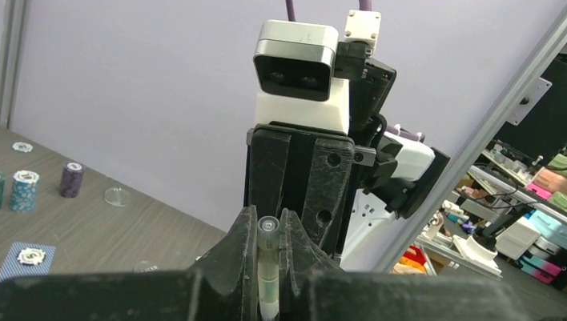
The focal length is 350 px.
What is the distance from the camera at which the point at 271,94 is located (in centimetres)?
21.5

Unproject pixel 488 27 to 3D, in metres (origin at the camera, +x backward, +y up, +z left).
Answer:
(-0.689, 0.257, -0.396)

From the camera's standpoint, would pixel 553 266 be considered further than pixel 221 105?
Yes

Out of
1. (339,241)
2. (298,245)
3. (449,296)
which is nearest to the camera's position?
(449,296)

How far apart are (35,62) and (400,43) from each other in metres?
0.815

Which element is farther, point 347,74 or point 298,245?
point 347,74

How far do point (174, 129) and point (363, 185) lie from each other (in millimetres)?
583

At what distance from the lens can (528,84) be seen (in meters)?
0.697

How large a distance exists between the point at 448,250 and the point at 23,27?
1.446m

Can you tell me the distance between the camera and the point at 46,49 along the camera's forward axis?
774 millimetres

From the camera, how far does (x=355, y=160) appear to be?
0.688 feet

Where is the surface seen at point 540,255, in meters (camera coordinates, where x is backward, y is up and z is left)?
(-3.805, -1.046, -2.818)

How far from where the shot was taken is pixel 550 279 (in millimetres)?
3850

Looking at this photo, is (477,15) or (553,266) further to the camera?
(553,266)

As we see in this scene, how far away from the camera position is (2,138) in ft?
2.537

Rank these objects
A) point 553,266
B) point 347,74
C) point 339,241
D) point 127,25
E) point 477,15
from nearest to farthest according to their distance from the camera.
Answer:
point 347,74 < point 339,241 < point 477,15 < point 127,25 < point 553,266

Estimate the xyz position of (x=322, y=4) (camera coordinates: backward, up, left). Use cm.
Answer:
(-69.9, 30.9, -7.6)

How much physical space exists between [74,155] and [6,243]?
1.126ft

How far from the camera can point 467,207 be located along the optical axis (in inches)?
37.14

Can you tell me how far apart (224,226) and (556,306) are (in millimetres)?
3986

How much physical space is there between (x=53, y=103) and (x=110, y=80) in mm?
165

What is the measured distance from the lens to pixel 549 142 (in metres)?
0.831

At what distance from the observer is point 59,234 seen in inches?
24.17
